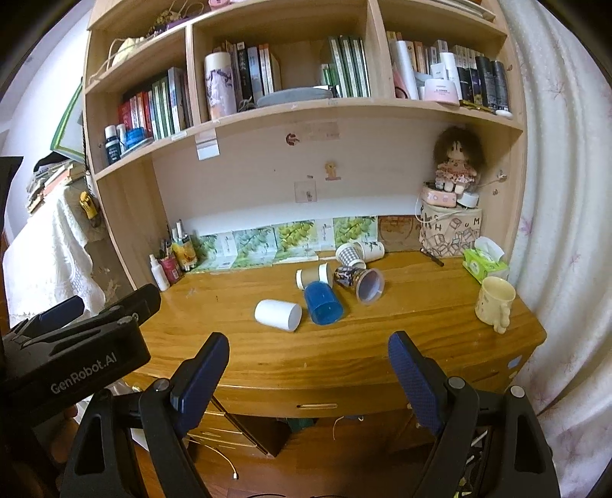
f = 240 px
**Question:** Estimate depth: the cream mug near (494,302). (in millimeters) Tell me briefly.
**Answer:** Looks like 393 millimeters.

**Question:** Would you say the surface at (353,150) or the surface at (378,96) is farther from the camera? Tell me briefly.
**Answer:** The surface at (353,150) is further away.

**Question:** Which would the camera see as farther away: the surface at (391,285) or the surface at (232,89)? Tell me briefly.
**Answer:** The surface at (391,285) sits farther back.

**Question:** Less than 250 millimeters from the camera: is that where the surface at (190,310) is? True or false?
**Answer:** false

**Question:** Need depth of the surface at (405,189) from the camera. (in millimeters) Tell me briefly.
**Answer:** That's 735 millimeters.

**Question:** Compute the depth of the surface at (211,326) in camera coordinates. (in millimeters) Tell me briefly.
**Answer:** 548 millimeters, roughly.

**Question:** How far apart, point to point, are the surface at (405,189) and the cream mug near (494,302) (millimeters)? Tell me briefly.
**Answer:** 490 millimeters or so.

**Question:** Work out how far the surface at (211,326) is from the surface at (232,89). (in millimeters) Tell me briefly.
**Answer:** About 565 millimeters apart.

